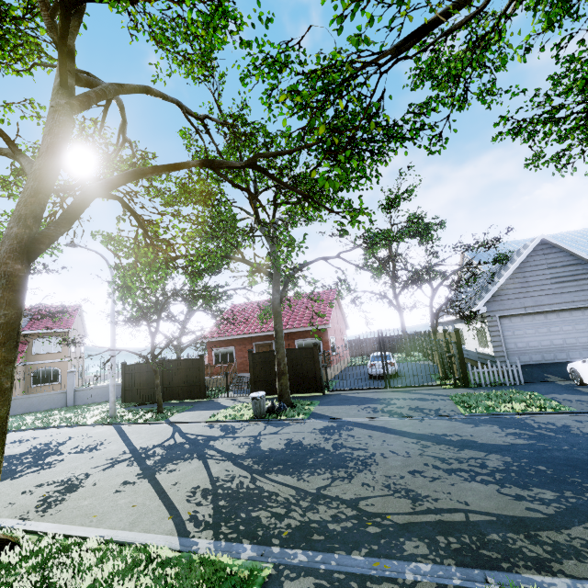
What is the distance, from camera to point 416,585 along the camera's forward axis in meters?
3.37

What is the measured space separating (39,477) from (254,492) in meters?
6.54

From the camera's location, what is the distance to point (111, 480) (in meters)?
7.21

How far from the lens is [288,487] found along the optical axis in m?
5.96

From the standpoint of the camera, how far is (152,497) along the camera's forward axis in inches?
242

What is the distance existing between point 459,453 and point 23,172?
42.5ft

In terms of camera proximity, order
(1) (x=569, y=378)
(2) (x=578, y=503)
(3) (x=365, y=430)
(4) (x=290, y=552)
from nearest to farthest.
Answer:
(4) (x=290, y=552), (2) (x=578, y=503), (3) (x=365, y=430), (1) (x=569, y=378)

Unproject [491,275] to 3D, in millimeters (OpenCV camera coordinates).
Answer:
(11856, -1133, 17688)

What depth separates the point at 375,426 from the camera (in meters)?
9.34

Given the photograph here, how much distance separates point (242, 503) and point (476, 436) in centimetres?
608

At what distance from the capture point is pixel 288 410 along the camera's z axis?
1243cm

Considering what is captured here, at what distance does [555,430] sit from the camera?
24.7 ft

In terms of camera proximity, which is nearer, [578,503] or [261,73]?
[578,503]

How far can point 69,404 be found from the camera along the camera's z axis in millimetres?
20656

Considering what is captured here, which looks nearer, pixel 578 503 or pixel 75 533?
pixel 578 503

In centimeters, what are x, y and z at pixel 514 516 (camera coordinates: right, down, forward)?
(328, 331, 436)

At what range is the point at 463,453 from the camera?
6699 millimetres

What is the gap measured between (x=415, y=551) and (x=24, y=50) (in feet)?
48.6

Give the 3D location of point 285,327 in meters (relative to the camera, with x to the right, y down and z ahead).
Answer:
(-0.64, 2.46, 21.61)

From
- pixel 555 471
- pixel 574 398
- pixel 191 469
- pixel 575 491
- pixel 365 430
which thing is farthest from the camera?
pixel 574 398

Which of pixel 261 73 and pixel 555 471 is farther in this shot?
pixel 261 73

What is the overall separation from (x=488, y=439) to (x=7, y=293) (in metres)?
10.6

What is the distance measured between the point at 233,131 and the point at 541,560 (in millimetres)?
14416
